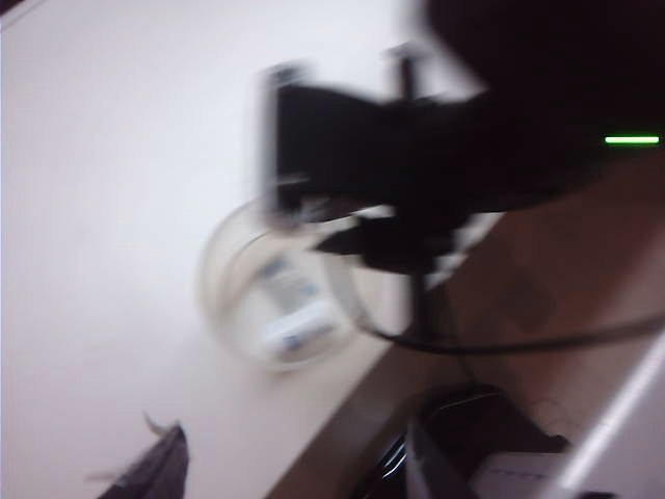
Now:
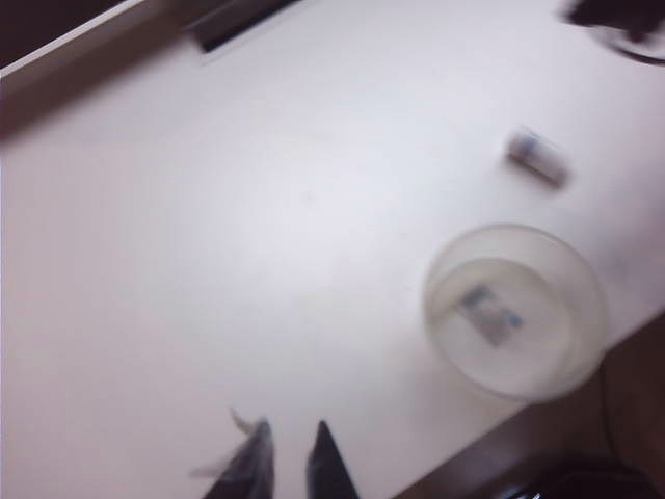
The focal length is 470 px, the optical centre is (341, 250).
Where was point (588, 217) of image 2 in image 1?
hidden
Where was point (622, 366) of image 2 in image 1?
[461, 299]
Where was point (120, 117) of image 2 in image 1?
out of view
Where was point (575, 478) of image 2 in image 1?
[441, 412]
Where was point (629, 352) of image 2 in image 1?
[463, 285]
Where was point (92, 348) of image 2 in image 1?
out of view
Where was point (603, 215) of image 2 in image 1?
hidden
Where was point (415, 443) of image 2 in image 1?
[253, 467]
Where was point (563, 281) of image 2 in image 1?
hidden
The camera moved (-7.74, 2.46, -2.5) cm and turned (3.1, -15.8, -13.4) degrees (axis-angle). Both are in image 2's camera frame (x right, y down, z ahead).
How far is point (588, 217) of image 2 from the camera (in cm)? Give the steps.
Same point in image 1: hidden, so can't triangulate
Depth by eye: about 50.9 cm
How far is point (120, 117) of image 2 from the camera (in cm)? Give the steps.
Same point in image 1: out of view, so can't triangulate
Depth by eye: about 61.2 cm
